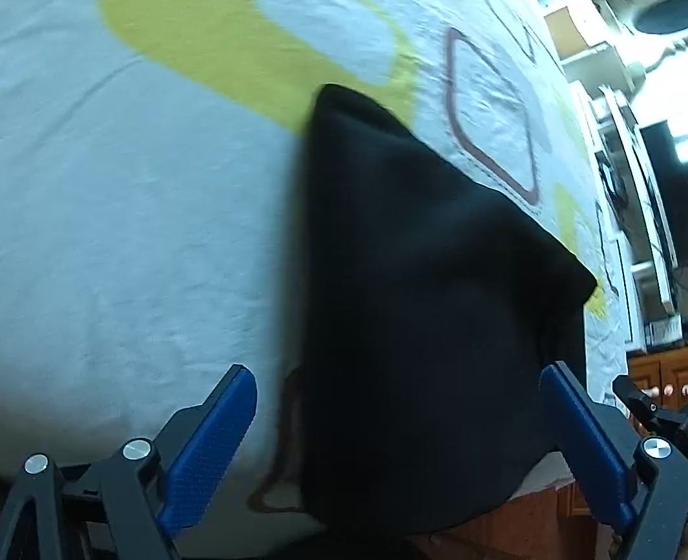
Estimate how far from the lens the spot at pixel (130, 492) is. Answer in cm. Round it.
roughly 6 centimetres
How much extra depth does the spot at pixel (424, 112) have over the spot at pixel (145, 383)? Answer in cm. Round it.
roughly 18 centimetres
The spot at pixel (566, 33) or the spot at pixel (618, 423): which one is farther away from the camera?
the spot at pixel (566, 33)
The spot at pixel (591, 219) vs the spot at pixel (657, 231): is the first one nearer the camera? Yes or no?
yes
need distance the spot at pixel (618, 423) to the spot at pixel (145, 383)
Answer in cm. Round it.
roughly 16 centimetres
